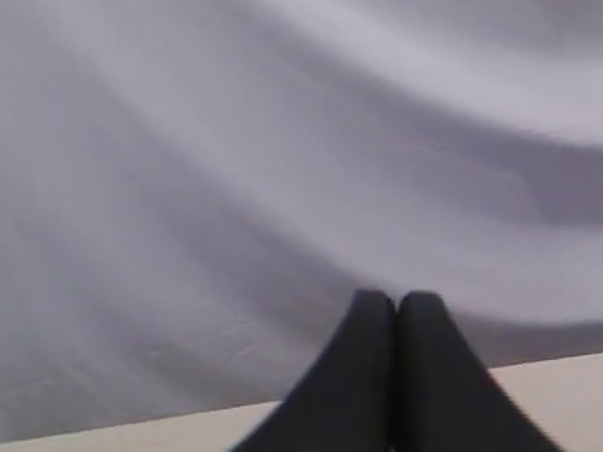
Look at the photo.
Along the viewing direction, how far away is the surface at (114, 306)?
Answer:
106.9 cm.
Along the viewing direction, how far away is the surface at (296, 334)?
Answer:
109.4 cm.
Along the viewing direction, how far away is the surface at (521, 199)?
Answer:
105.6 cm.
Along the viewing direction, how far away is the surface at (265, 319)?
Answer:
108.3 cm.
Along the viewing direction, how far away is the surface at (260, 76)?
Answer:
98.2 cm.
